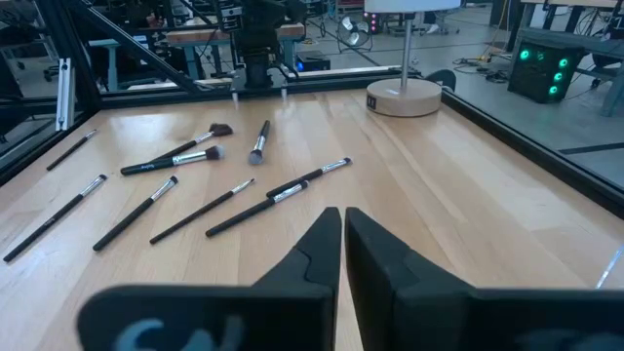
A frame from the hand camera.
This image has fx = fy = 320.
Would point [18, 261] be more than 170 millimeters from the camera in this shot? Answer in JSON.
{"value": true}

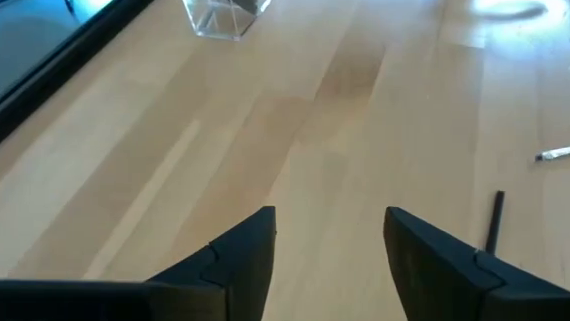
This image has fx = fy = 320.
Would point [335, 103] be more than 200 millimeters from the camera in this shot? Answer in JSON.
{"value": true}

